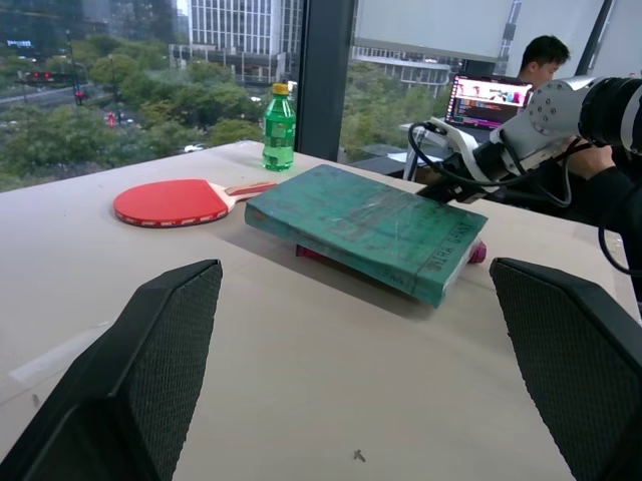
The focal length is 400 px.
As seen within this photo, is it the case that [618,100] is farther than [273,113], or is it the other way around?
[273,113]

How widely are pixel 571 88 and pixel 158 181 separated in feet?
1.710

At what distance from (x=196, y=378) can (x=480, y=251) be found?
0.411m

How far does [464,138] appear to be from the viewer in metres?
0.443

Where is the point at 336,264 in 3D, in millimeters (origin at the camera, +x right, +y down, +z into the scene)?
(17, 24, 424)

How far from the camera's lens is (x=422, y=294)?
0.346 meters

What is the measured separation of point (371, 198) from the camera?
18.00 inches

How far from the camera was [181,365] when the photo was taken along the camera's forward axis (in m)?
0.074

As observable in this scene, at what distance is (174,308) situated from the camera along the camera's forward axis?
0.073 m

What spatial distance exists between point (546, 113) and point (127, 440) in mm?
445

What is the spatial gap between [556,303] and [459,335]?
0.914ft

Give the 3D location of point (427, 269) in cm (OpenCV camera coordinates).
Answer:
(9.6, 2.4, 35.2)

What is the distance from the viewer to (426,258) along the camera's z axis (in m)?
0.367

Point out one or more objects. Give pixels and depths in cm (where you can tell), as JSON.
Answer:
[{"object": "laptop", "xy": [487, 101]}, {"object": "book", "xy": [365, 225], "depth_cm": 40.3}]

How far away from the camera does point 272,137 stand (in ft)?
2.255

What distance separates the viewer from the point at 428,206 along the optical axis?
0.450m

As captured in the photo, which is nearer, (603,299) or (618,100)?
(603,299)

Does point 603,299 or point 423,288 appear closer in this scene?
point 603,299
